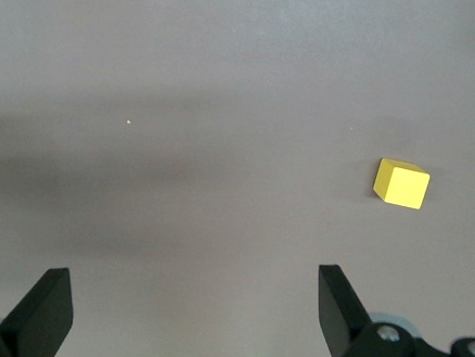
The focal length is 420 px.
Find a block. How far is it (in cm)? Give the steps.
Position in the image: (400, 183)
Edges: (376, 177), (426, 190)
Size in pixels = √((426 - 376)² + (190 - 177)²) = 52 px
Actual size ≈ 6.5 cm
Depth = focal length · actual size / size in pixels = 420 · 6.5 / 52 = 52.5 cm
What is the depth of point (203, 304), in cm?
63.9
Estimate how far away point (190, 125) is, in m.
0.591
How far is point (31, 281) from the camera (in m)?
0.644
